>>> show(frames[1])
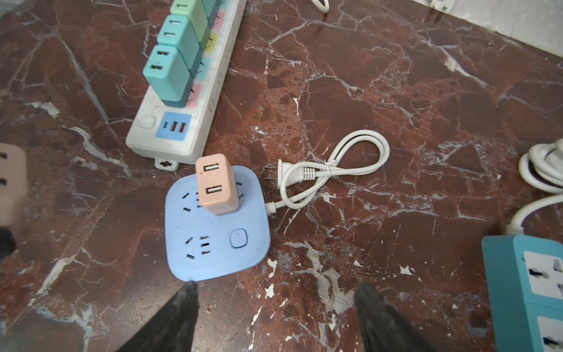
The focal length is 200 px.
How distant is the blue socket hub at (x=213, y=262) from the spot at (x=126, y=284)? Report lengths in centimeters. 10.2 cm
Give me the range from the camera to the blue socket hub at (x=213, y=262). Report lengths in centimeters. 18.3 cm
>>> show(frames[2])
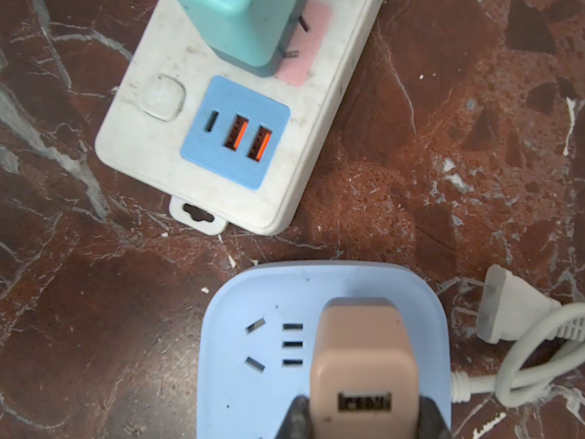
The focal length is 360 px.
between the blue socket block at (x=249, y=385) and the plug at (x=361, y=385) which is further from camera the blue socket block
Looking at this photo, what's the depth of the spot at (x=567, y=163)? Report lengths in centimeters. 15.4 cm
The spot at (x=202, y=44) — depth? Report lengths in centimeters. 15.0 cm
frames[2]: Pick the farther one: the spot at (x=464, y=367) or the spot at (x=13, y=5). the spot at (x=13, y=5)
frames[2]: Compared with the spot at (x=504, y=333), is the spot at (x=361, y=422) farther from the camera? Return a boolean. false
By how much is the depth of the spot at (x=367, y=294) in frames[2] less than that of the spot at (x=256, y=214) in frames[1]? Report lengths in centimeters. 6.0 cm
